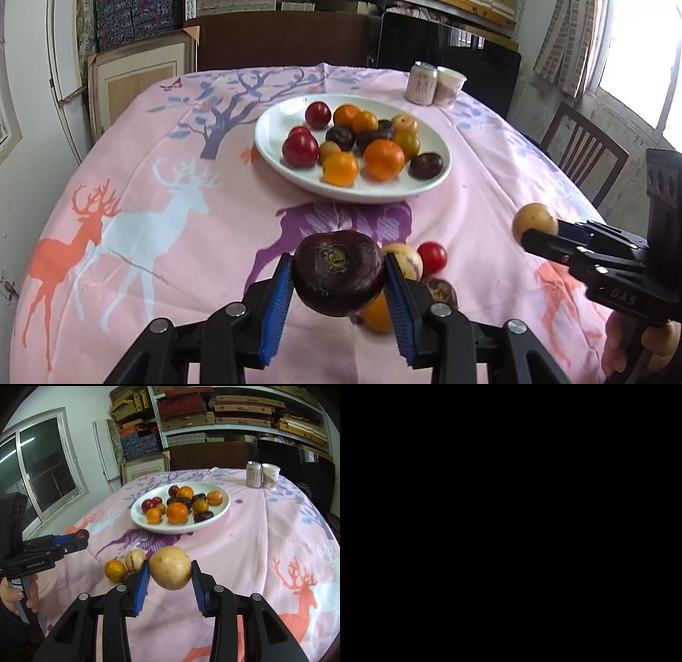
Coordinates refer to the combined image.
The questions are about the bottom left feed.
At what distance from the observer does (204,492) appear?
37.4 centimetres

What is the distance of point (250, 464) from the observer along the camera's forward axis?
354 millimetres

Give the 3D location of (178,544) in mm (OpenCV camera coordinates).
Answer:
(13, 25, 247)

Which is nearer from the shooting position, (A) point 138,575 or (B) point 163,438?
(A) point 138,575

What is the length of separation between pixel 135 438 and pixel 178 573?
1.694m

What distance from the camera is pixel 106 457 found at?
48.83 inches

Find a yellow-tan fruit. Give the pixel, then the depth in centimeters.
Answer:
(170, 570), 10.3 centimeters

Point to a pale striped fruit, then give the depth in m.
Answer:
(134, 559), 0.202 m

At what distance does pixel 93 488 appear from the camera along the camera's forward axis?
1.222m

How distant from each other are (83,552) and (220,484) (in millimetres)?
492

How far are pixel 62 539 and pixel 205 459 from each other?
1.242 metres

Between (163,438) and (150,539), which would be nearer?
(150,539)

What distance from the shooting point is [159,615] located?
0.481 ft

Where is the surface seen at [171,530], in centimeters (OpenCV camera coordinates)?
(0.1, 0.0, 23.2)

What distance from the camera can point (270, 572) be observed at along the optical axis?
0.495ft

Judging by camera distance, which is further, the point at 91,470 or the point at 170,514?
the point at 91,470

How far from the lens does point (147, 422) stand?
1356 mm

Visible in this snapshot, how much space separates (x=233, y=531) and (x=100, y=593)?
27.5 centimetres

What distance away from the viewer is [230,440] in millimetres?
952
